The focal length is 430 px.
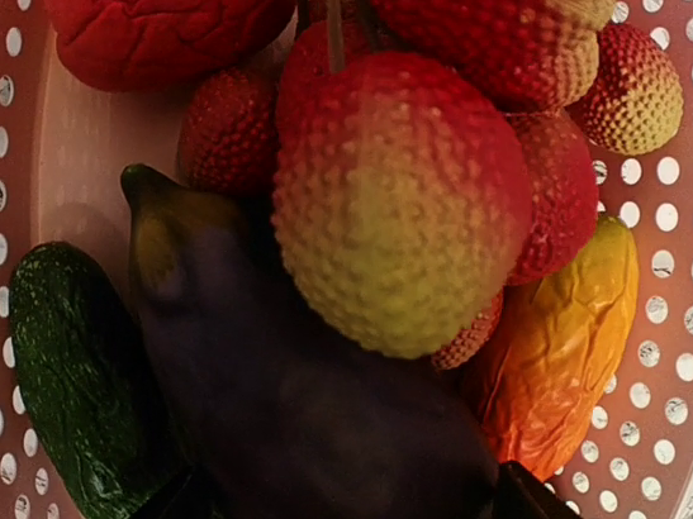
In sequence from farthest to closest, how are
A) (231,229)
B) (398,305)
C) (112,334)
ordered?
(112,334)
(231,229)
(398,305)

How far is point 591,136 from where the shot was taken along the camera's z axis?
0.106 metres

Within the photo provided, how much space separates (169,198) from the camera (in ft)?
0.264

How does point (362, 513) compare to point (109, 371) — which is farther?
point (109, 371)

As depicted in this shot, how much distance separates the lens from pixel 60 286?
0.309ft

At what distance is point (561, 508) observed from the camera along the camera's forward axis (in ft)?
0.217

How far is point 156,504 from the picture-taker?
2.79 inches

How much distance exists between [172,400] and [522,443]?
9.9 cm

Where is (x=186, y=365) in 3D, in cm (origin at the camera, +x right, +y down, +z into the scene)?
(-3.1, 2.0, 7.7)

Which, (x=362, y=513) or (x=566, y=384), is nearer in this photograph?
(x=362, y=513)

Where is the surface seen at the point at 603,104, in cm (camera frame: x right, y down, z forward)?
(6.9, -4.2, 9.5)

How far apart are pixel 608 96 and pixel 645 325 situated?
71 mm

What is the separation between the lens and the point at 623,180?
11.6 centimetres

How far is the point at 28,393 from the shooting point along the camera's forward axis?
3.44 inches

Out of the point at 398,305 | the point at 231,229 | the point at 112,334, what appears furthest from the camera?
the point at 112,334

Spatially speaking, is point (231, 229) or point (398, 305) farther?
point (231, 229)

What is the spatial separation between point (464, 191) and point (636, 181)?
0.309 ft

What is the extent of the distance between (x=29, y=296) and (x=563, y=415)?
155 millimetres

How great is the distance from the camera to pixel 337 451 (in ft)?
0.245

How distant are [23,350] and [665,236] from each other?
0.604ft

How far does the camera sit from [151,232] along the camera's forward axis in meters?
0.076

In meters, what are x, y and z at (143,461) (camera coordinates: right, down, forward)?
(-0.054, 0.053, 0.096)

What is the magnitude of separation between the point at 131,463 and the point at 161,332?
0.048 m
